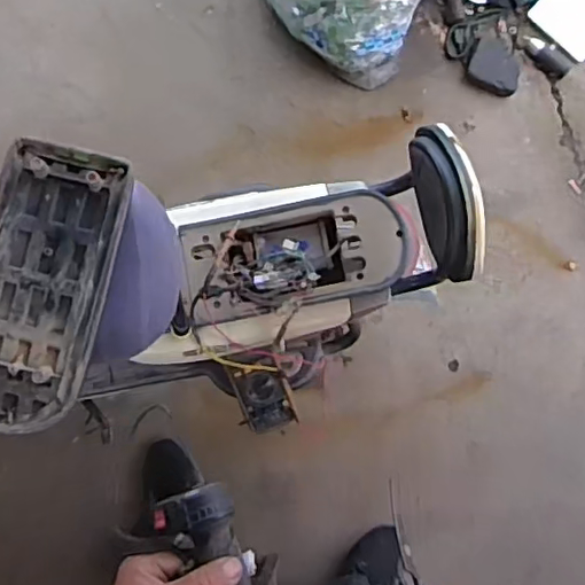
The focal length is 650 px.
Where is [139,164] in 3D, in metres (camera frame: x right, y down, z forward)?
(-0.366, -0.306, 1.532)

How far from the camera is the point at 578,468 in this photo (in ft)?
4.584

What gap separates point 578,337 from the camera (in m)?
1.432

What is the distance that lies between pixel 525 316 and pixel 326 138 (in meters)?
0.597

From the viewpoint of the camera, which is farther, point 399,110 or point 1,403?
point 399,110

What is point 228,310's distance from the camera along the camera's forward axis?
2.947 feet

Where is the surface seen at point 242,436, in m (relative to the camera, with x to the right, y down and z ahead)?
(-0.109, 0.309, 1.424)

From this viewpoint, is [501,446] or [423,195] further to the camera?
[501,446]

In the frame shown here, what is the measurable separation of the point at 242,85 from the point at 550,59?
2.318 ft

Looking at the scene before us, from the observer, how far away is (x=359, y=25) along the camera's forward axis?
135.9 centimetres

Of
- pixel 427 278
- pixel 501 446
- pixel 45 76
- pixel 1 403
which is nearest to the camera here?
pixel 1 403

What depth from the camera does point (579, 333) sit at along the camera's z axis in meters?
1.433

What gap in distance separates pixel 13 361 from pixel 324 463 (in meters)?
0.870

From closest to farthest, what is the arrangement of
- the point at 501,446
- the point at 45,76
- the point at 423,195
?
the point at 423,195 → the point at 501,446 → the point at 45,76

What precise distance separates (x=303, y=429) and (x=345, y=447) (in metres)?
0.097

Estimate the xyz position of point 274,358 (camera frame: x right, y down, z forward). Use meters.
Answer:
(-0.029, 0.106, 1.064)

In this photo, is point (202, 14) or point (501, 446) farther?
point (202, 14)

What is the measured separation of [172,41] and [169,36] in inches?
0.66

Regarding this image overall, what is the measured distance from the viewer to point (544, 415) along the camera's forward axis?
55.43 inches

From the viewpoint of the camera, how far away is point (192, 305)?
0.895 metres

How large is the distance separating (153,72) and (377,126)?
558 millimetres

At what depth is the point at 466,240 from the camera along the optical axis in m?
0.712

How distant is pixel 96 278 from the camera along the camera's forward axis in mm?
675
